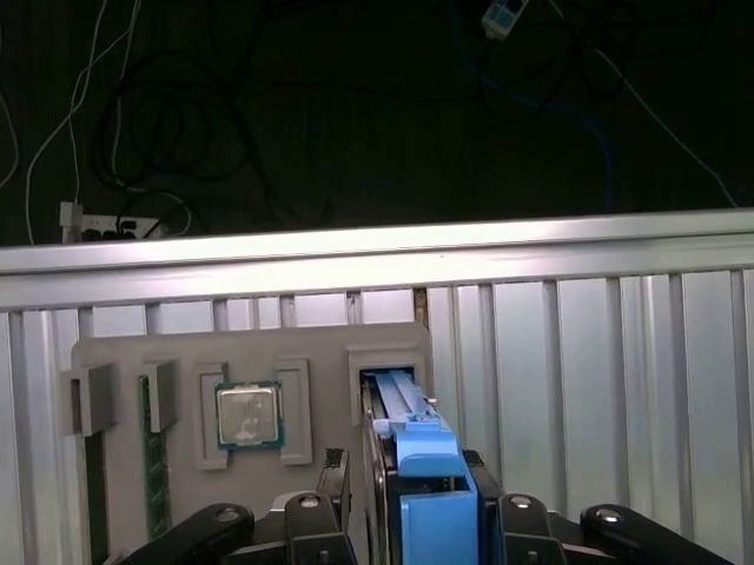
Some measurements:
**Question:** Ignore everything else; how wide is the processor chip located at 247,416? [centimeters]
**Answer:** Approximately 3.6 centimeters.

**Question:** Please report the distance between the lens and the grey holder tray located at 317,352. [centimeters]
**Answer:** Approximately 26.9 centimeters.

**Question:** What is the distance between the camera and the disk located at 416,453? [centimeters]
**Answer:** Approximately 12.3 centimeters.

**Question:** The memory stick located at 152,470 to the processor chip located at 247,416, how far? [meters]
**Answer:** Approximately 0.057 meters.

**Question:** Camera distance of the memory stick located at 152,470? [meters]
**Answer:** Approximately 0.247 meters.

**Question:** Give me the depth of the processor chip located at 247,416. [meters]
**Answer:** Approximately 0.256 meters.

